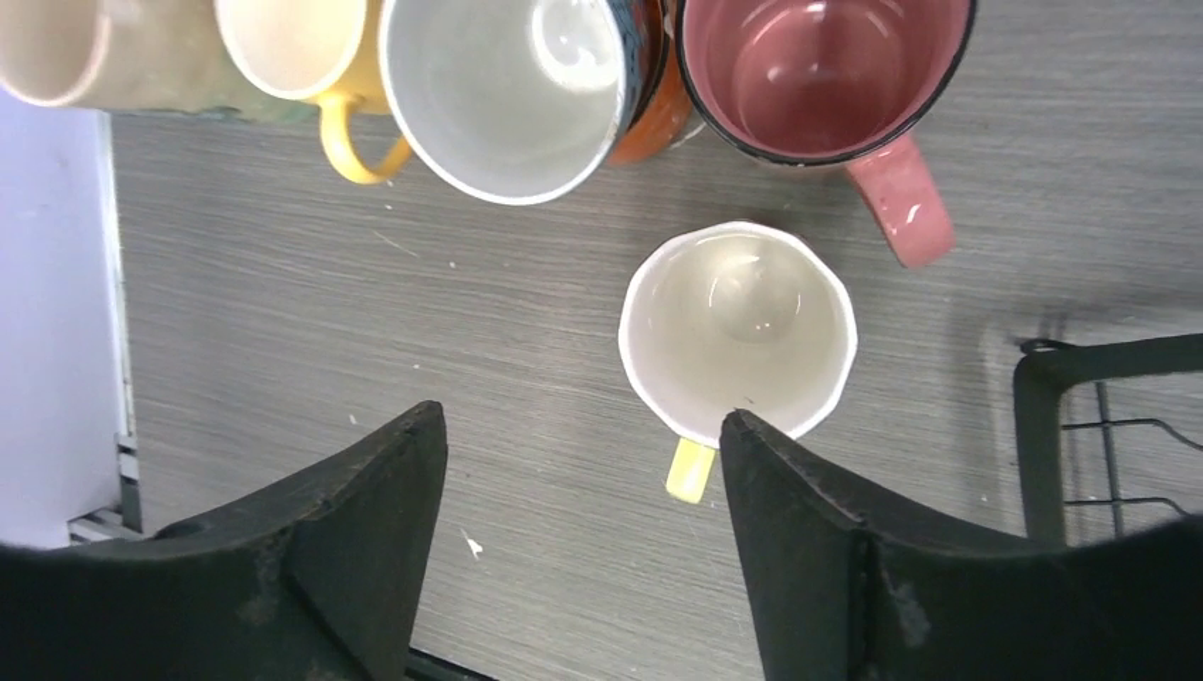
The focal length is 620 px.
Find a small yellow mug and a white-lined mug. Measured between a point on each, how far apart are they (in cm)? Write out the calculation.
Small yellow mug: pixel (298, 41), depth ≈ 26.6 cm
White-lined mug: pixel (736, 327), depth ≈ 31.9 cm
Offset across the image ≈ 23.8 cm
Depth offset = 31.9 - 26.6 = 5.3 cm
Distance = √(offset across the image² + depth offset²) = √(23.8² + 5.3²) = 24.4 cm
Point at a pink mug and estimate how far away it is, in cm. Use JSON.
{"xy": [816, 74], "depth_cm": 28.7}
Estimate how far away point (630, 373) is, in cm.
23.0
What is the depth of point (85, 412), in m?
0.533
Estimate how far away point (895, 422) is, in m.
0.310
